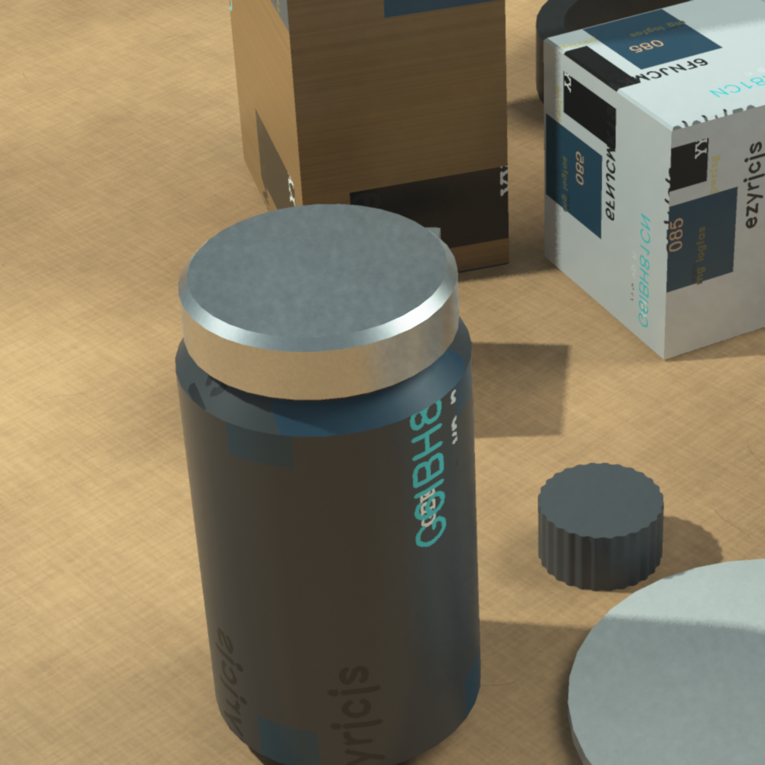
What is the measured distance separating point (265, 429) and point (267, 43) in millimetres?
239

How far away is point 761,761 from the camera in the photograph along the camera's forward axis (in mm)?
451

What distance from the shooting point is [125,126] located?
0.731m

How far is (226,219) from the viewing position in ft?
2.204

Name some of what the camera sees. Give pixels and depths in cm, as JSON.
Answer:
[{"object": "cap", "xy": [600, 526], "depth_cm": 50.2}]

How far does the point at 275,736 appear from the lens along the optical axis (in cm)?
45.1

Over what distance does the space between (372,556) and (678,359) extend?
0.196 metres

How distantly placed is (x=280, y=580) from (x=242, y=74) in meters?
0.288

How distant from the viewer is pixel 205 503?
42.8 cm

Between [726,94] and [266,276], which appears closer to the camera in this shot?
[266,276]

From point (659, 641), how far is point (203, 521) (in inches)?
4.69

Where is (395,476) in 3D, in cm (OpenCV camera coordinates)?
(0.3, 1.9, 41.1)

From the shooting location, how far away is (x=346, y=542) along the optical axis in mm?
416

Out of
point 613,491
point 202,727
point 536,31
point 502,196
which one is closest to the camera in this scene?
point 202,727

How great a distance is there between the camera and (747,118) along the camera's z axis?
1.834 ft

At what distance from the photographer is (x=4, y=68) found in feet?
2.546

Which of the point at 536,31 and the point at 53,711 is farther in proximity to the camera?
the point at 536,31

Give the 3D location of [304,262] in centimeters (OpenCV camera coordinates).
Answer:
(-1.6, -2.4, 41.7)
